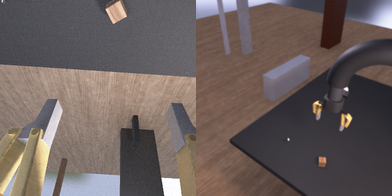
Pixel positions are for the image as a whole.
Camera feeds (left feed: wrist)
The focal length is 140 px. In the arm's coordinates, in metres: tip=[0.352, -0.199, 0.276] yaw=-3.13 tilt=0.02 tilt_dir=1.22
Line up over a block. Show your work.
Block: at (116, 10)
Spot straight below the gripper: (118, 12)
Error right in the image ≈ -0.003 m
Error up in the image ≈ 0.003 m
Image right, in the arm's axes = (cos(yaw), sin(yaw)) = (cos(-3.13), sin(-3.13)) = (-1.000, -0.012)
Image up, in the arm's axes = (-sin(yaw), cos(yaw)) = (0.012, -1.000)
Move = error right × image right + error up × image up = -0.003 × (-1.000, -0.012) + 0.003 × (0.012, -1.000) = (0.003, -0.003) m
New position = tip + move = (0.352, -0.199) + (0.003, -0.003) = (0.355, -0.202) m
Distance to move = √(0.003² + (-0.003)²) = 0.004 m
Lined up before the move (within 0.02 m)? 0.004 < 0.02, so yes
